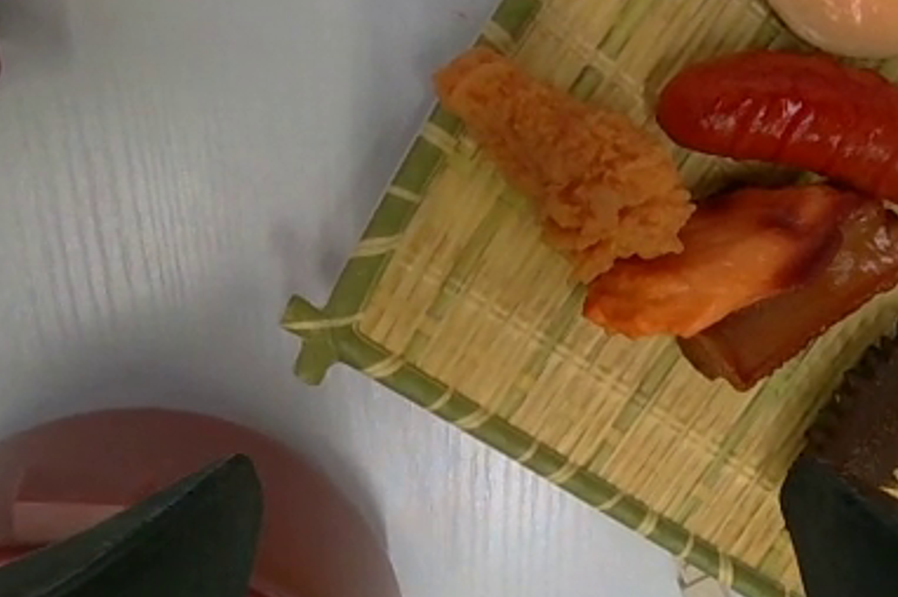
Could you tell me how far to the left or right the food @ (600, 182) is from the fingers? Use centimetres. Format: JSON Positive means right.
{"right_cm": 1.6}
How far to go forward till I'm level with the food @ (600, 182)? Use centimetres. Format: JSON
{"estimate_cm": 9.4}
